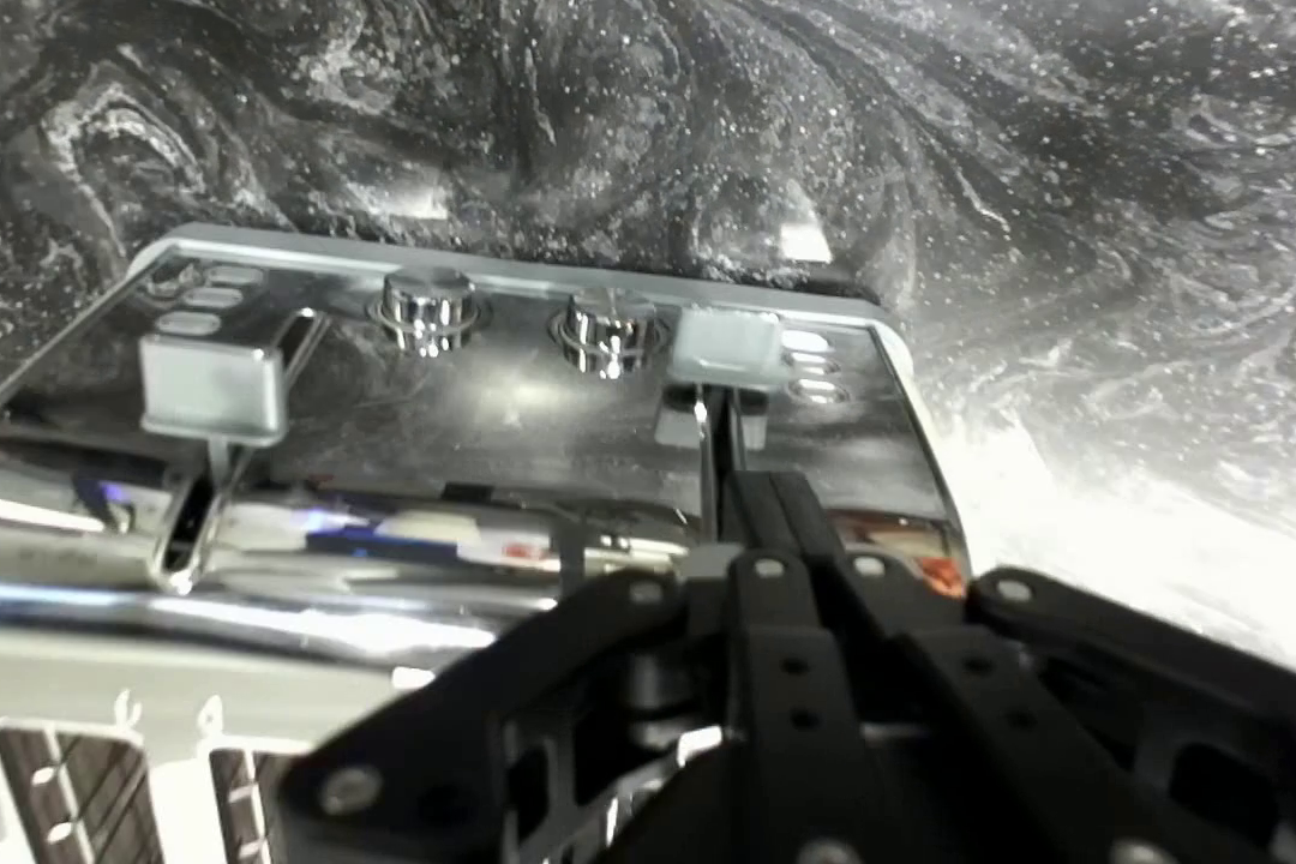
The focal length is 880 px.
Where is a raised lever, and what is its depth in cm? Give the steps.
Pixel: (213, 387)
Edge pixels: (140, 382), (286, 401)
Span in pixels = √((286 - 140)² + (401 - 382)²) = 147 px
Real span ≈ 3.1 cm
Distance from the camera = focal length × real span / span in pixels = 880 × 3.1 / 147 = 18.6 cm
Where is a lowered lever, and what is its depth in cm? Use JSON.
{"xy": [729, 346], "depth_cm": 27.2}
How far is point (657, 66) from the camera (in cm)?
28.5
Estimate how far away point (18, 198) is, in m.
0.312
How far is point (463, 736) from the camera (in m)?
0.092
